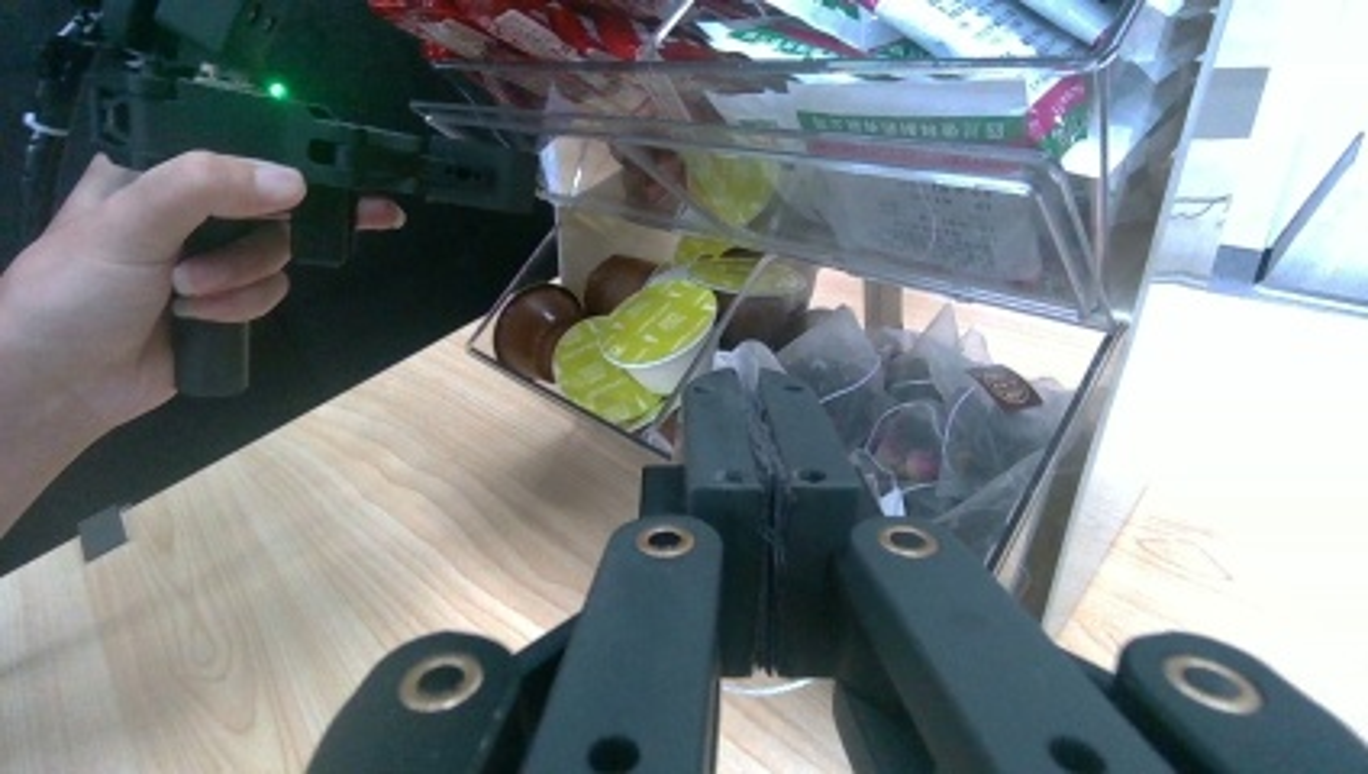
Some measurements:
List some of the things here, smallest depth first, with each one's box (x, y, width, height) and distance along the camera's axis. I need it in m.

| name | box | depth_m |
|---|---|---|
| green white packet | [710, 74, 381, 84] | 0.151 |
| clear plastic organizer | [419, 0, 794, 316] | 0.187 |
| green white packet | [697, 16, 232, 45] | 0.203 |
| red snack packet | [658, 39, 61, 22] | 0.214 |
| red snack packet | [587, 6, 55, 55] | 0.217 |
| clear plastic organizer | [471, 210, 652, 377] | 0.220 |
| brown coffee capsule | [494, 284, 90, 97] | 0.346 |
| brown coffee capsule | [584, 255, 74, 61] | 0.358 |

